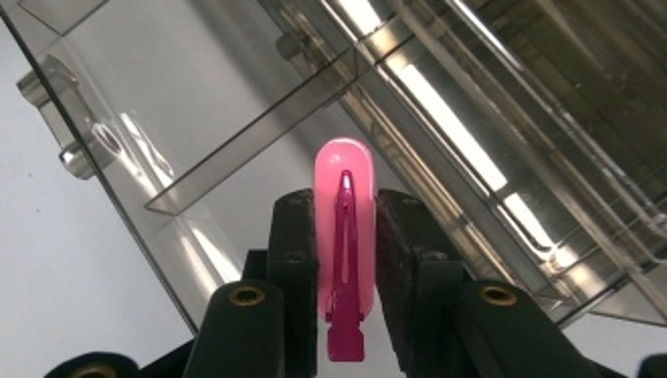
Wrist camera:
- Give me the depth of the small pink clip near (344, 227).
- around 9.4cm
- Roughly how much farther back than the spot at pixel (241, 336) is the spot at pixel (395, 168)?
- around 12.5cm
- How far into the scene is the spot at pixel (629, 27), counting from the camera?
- around 19.3cm
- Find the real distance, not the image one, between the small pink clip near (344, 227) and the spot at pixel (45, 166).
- around 17.9cm
